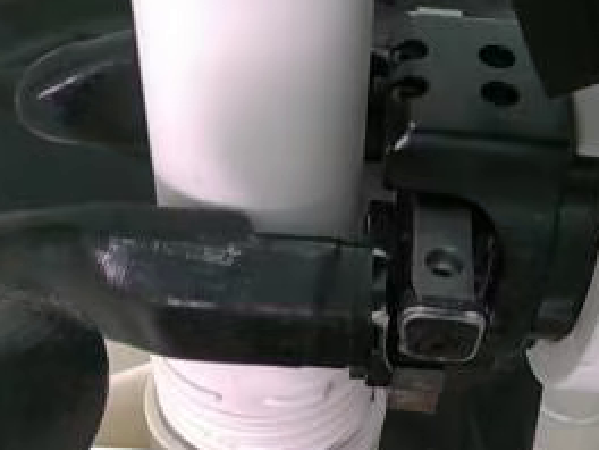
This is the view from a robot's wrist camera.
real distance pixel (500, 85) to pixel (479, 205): 2.0 cm
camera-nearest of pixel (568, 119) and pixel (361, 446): pixel (568, 119)
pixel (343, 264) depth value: 14.2 cm
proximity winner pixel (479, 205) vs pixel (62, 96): pixel (479, 205)
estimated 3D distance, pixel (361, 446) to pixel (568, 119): 10.8 cm
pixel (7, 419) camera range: 7.5 cm
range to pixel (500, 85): 14.8 cm
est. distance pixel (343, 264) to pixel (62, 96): 6.9 cm
